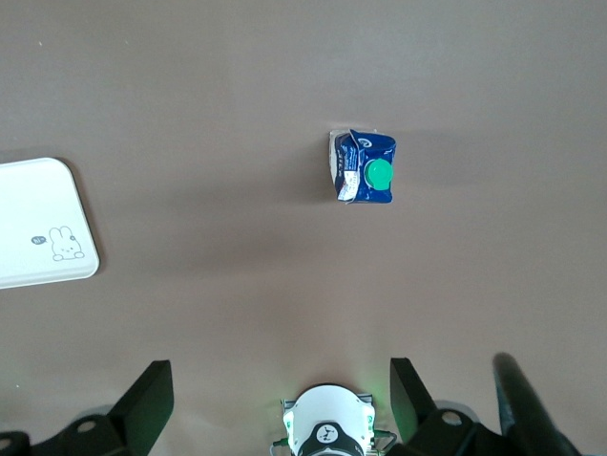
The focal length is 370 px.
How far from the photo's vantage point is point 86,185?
638mm

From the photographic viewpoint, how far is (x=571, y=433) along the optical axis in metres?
0.763

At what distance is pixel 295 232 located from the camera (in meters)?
0.652

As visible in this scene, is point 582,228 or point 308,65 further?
point 582,228

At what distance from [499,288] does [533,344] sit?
147 millimetres

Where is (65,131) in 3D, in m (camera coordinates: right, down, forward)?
(-0.396, -0.160, 0.611)

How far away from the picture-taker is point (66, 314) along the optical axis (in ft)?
2.352

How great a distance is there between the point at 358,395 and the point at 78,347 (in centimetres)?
57.4

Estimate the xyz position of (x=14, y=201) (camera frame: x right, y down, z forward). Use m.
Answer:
(-0.506, -0.047, 0.645)

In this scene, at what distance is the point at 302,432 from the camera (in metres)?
0.676

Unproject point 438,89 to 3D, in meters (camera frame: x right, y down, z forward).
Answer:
(0.211, -0.217, 0.574)

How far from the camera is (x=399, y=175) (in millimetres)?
616

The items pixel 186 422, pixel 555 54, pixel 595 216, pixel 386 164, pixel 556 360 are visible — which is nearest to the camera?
pixel 386 164

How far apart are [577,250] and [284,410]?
0.637 meters

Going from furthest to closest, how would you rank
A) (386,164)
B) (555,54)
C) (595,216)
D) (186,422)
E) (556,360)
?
(186,422) → (556,360) → (595,216) → (555,54) → (386,164)

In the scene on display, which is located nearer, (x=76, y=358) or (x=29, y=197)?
(x=29, y=197)

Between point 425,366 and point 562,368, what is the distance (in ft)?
0.889

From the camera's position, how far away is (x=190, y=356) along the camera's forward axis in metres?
0.736

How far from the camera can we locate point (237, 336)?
0.719 m

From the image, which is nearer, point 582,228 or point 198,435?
point 582,228

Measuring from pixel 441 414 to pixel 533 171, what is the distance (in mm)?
624

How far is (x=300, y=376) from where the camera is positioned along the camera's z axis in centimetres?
74.2

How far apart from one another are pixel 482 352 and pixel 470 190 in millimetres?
326
